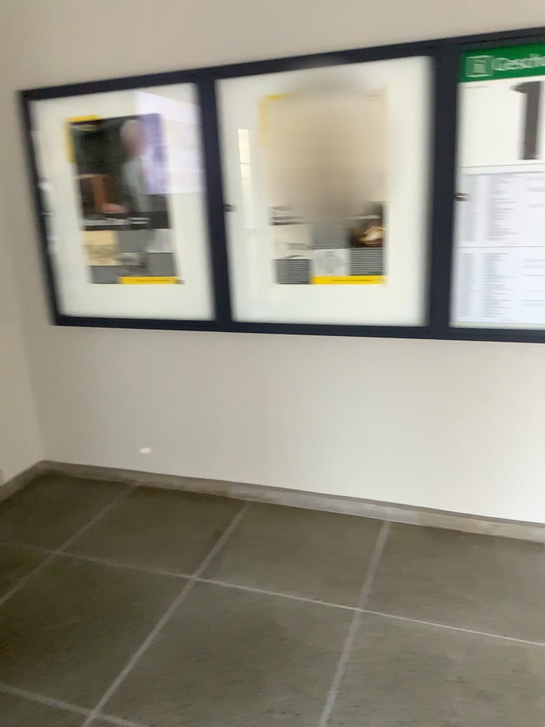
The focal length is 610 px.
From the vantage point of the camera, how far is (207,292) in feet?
9.38

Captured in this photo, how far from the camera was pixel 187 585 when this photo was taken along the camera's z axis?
2.41 m

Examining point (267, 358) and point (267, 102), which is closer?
point (267, 102)

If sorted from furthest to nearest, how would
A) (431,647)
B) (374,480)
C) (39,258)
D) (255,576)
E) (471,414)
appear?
1. (39,258)
2. (374,480)
3. (471,414)
4. (255,576)
5. (431,647)

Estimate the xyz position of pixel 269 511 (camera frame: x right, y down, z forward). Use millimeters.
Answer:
(-8, 753, 2932)

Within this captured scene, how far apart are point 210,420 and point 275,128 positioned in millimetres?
1426

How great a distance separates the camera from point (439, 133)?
232 cm

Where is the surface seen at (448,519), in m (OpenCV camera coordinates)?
(0.80, 0.74, 2.72)

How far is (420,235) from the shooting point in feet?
8.14

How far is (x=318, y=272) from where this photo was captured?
2658 millimetres

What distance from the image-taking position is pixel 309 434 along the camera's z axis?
2.90 m

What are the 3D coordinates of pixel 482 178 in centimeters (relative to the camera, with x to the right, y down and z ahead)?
(81, -67, 231)

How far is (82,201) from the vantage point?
117 inches

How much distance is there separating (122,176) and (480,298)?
1712 mm

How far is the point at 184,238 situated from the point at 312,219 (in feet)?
2.07

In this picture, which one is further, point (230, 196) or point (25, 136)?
point (25, 136)

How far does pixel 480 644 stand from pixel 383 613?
0.34 meters

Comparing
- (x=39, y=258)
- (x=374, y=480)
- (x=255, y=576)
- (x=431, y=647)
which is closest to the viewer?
(x=431, y=647)

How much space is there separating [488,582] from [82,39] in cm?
287

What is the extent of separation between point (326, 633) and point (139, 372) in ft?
5.33

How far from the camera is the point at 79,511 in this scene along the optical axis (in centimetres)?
301

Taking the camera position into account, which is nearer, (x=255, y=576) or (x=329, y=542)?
(x=255, y=576)

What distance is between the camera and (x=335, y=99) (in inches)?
95.4
